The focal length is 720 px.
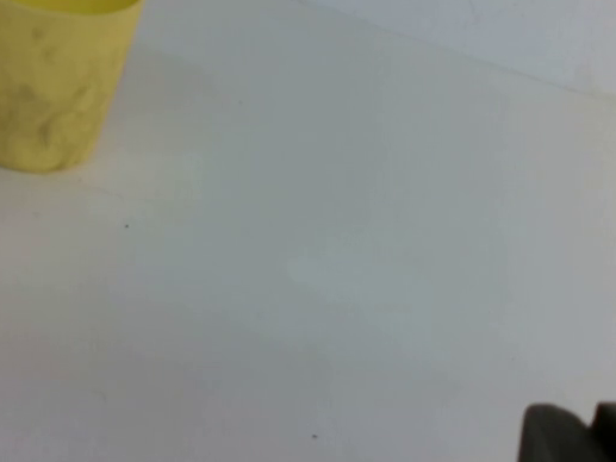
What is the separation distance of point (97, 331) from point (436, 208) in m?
0.212

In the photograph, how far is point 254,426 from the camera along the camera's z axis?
0.868ft

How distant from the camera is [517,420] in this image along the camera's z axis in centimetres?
31.3

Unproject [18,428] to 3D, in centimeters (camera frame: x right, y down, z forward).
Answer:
(-9.4, 6.4, 23.3)

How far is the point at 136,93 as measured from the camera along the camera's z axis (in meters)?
0.387

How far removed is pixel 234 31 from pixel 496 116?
0.631ft

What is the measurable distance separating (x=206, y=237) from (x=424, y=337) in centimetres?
11.0

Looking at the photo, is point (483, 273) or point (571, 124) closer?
point (483, 273)

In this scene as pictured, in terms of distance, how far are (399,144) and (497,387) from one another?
0.175 meters

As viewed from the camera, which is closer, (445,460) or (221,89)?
(445,460)

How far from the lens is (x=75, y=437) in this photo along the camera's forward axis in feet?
0.780

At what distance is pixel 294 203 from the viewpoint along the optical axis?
0.368m

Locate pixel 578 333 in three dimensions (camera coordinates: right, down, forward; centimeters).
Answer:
(13.8, 5.3, 37.1)

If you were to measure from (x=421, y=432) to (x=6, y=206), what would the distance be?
0.634 feet

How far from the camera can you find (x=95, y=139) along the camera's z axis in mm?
334

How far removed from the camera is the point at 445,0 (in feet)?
1.786

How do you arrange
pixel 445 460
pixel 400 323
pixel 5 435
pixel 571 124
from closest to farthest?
pixel 5 435 < pixel 445 460 < pixel 400 323 < pixel 571 124

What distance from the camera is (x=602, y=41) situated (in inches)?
22.31

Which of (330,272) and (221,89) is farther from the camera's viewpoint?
(221,89)

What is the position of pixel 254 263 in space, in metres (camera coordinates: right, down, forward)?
(-0.024, 0.015, 0.326)

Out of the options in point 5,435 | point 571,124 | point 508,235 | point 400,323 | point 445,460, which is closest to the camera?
point 5,435

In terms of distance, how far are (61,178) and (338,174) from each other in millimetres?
149

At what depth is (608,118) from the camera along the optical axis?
58.5 cm
